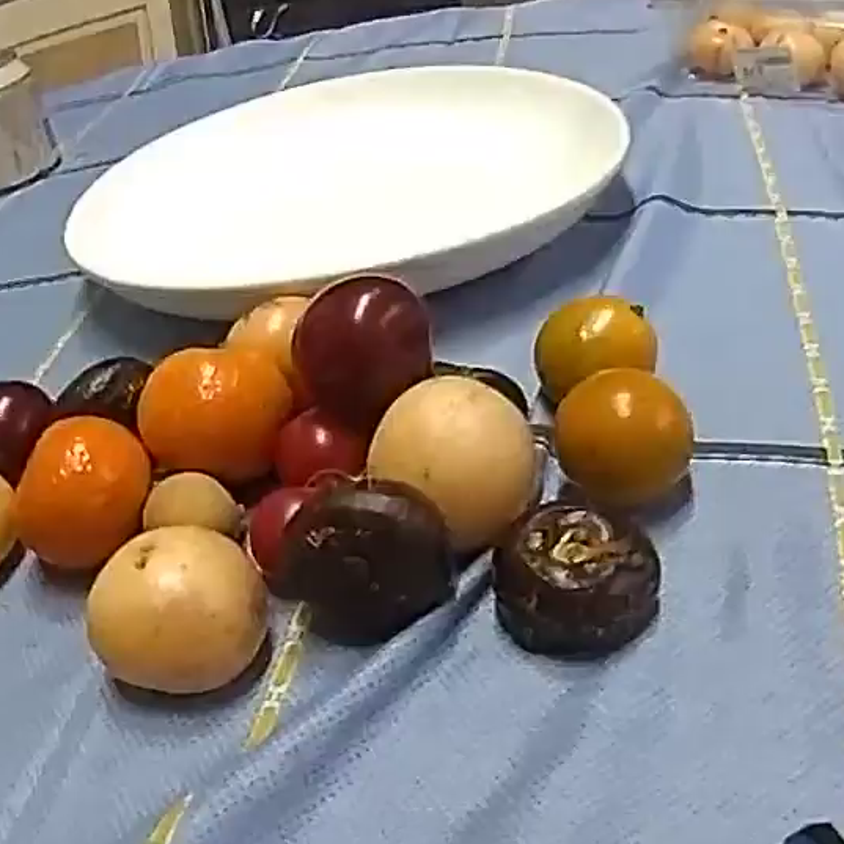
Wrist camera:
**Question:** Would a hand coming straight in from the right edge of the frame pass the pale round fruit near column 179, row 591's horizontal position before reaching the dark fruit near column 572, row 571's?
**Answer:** No

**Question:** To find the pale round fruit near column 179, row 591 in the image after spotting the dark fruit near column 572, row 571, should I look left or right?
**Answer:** Left

